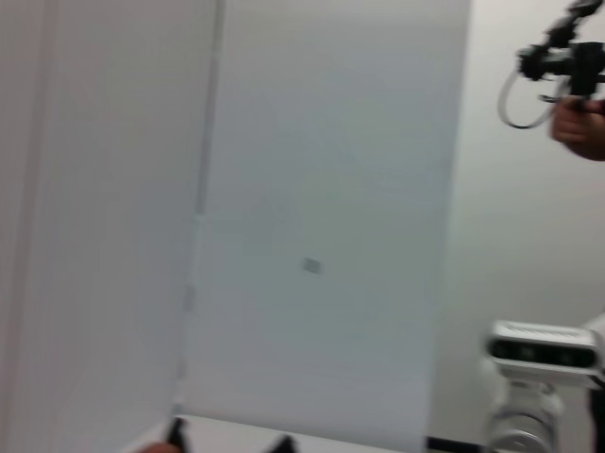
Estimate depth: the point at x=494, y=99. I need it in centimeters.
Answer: ~175.2 centimeters
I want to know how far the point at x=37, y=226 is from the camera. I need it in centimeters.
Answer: ~60.0 centimeters
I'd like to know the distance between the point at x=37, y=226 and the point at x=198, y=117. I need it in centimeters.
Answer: ~37.8 centimeters
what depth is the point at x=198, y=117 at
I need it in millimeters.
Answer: ~915 millimeters
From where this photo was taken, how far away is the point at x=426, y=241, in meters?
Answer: ~0.860 meters
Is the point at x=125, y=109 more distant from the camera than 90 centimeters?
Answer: No
